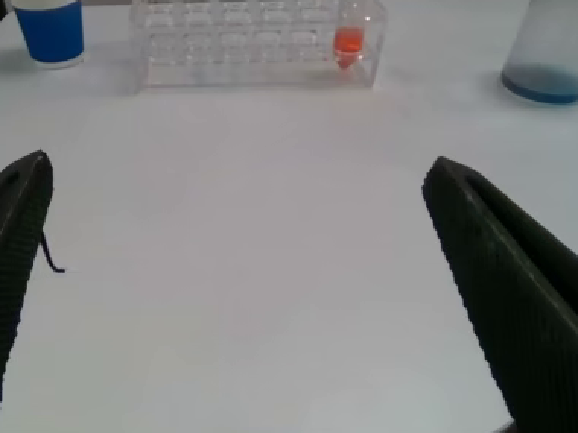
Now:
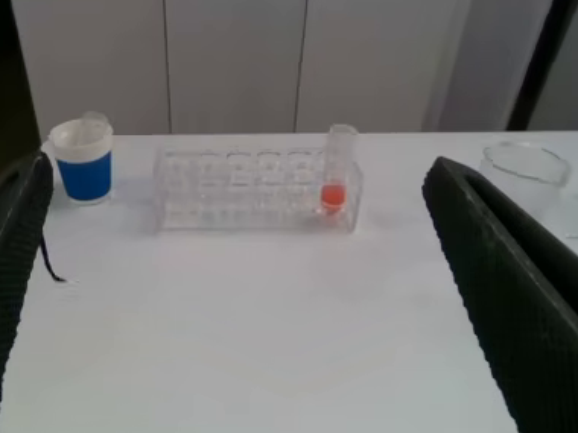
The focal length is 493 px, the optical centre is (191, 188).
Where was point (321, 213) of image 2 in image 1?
[334, 63]
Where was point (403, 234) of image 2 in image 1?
[431, 88]
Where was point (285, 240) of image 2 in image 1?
[291, 96]
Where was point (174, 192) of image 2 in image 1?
[156, 39]
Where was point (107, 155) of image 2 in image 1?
[76, 4]
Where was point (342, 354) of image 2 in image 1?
[366, 207]
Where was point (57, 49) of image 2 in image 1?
out of view
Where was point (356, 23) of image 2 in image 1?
out of view
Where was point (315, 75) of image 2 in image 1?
out of view
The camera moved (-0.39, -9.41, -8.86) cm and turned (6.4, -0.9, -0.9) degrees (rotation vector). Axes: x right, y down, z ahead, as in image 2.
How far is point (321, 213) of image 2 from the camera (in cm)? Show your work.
In image 1: (334, 63)
Lens distortion: small
Without the rotation = (334, 63) rotated by (-6.4, 0.9, 0.9) degrees = (341, 122)
Shift in y = 122 - 213 = -91 px
Pixels from centre = 122 - 188 = -66 px
Depth = (focal length * move down - pixels from centre * move ahead) / shift = (493 * (-9.41) - (-66) * (-8.86)) / (-91) = (-4639.13 - 584.76) / (-91) = -5223.89 / (-91) = 57.4 cm
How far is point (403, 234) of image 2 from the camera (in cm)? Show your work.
In image 1: (431, 88)
Lens distortion: small
Without the rotation = (431, 88) rotated by (-6.4, 0.9, 0.9) degrees = (438, 148)
Shift in y = 148 - 234 = -86 px
Pixels from centre = 148 - 188 = -40 px
Depth = (focal length * move down - pixels from centre * move ahead) / shift = (493 * (-9.41) - (-40) * (-8.86)) / (-86) = (-4639.13 - 354.4) / (-86) = -4993.53 / (-86) = 58.1 cm
